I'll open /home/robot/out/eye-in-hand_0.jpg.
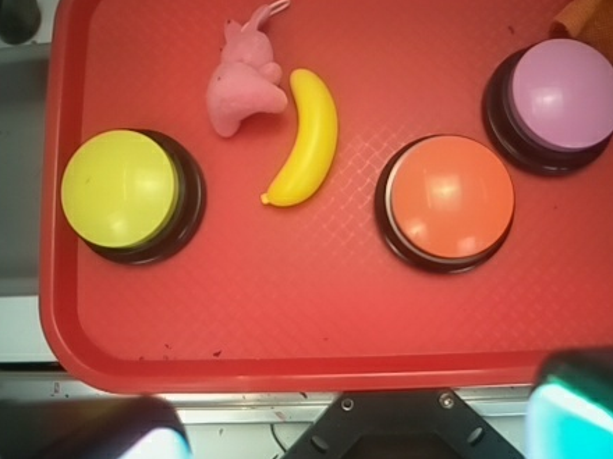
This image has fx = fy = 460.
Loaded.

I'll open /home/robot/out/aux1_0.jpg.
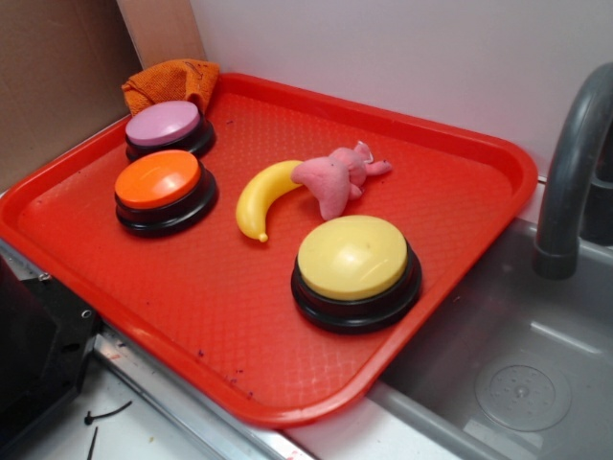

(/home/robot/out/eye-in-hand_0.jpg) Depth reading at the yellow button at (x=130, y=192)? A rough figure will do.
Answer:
Approximately 26 cm
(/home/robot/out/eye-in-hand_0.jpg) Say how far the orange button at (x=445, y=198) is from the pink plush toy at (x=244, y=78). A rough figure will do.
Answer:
Approximately 14 cm
